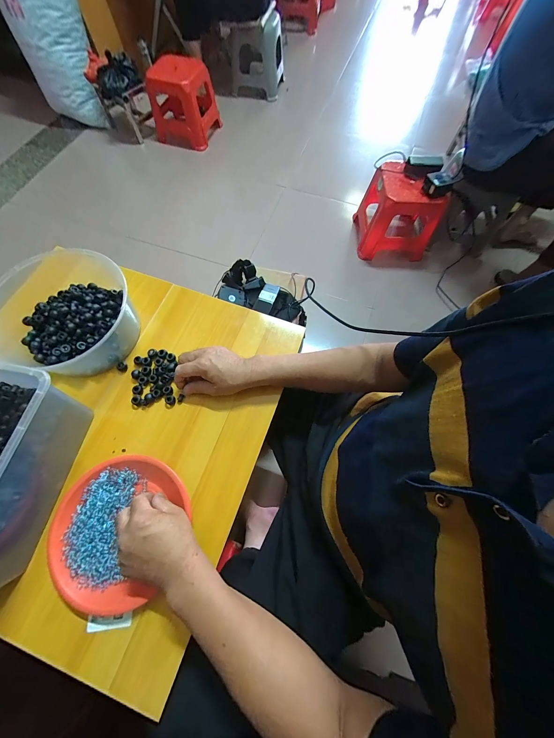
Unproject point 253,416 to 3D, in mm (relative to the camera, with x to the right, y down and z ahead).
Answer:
(-42, 86, 472)

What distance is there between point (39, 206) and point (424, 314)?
2.06 metres

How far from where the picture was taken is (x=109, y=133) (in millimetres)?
1520

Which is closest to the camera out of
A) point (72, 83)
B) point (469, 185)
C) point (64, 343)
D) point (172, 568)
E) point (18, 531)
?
point (172, 568)

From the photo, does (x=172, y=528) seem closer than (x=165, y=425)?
Yes

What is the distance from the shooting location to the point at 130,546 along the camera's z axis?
313 millimetres

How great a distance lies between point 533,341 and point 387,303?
3.915 ft

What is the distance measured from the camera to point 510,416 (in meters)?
0.21

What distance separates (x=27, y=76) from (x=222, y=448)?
8.367 feet

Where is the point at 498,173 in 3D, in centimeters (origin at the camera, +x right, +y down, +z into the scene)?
(86.6, -76.6, 102.4)

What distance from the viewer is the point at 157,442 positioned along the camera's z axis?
452 millimetres

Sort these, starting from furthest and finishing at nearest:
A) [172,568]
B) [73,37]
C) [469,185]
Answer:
[73,37]
[469,185]
[172,568]

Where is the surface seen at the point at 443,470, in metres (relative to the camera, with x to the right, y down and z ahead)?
(0.150, 0.092, 0.236)

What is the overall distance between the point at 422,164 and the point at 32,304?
143.0 centimetres

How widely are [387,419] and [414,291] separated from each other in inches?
46.38

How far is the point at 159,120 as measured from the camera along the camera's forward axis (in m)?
1.51

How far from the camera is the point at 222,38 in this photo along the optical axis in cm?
157.9

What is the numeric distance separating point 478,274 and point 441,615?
5.400 feet

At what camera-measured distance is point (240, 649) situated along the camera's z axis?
27.2 centimetres

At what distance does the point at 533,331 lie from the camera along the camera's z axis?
0.22 m

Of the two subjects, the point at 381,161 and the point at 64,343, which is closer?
the point at 64,343

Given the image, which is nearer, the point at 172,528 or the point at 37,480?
the point at 172,528

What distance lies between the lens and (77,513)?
390 millimetres
